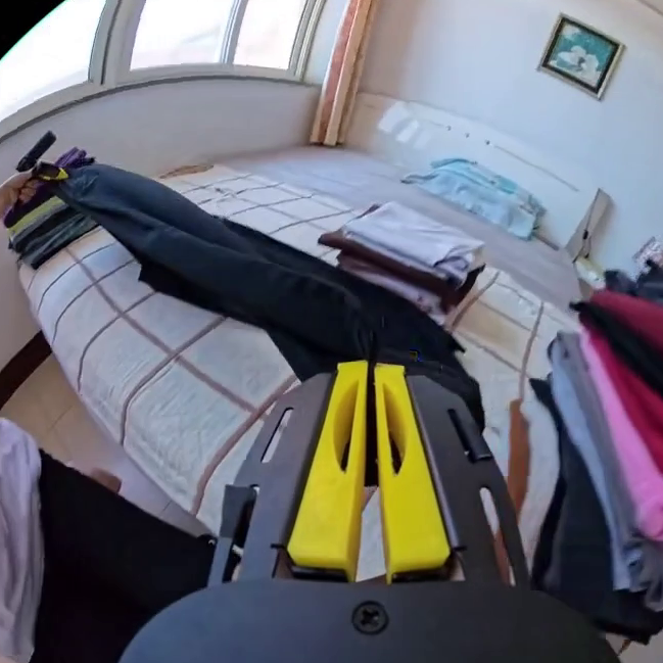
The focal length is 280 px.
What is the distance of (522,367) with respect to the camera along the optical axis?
0.534 metres

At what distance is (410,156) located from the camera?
1.967m

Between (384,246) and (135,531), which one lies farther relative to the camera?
(384,246)

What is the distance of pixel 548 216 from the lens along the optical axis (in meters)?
1.562

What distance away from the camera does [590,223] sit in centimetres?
141.1

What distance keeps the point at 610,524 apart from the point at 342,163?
6.508 feet

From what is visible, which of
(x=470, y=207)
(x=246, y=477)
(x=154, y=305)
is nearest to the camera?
(x=246, y=477)

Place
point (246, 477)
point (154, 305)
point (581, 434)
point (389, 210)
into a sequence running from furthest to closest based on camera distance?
point (389, 210)
point (154, 305)
point (581, 434)
point (246, 477)

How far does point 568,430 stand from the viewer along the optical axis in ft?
0.651

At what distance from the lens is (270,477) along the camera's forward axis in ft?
0.234

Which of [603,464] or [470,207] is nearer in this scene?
[603,464]

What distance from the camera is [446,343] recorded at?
48.7 cm

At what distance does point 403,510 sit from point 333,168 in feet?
5.918

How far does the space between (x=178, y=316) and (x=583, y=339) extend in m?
0.632

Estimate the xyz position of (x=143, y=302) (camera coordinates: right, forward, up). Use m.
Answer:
(-0.381, 0.530, 0.077)

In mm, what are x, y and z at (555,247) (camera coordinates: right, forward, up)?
(1350, 1444, 620)

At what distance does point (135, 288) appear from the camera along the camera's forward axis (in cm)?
56.5

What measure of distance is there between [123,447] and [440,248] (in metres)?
0.684

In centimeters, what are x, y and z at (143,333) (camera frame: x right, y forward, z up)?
(-34.2, 47.3, 1.5)

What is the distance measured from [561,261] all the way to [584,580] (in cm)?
173.7

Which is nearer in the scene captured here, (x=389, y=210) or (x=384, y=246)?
(x=384, y=246)

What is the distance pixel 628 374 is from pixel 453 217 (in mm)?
1343

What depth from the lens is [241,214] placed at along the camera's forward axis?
35.20 inches
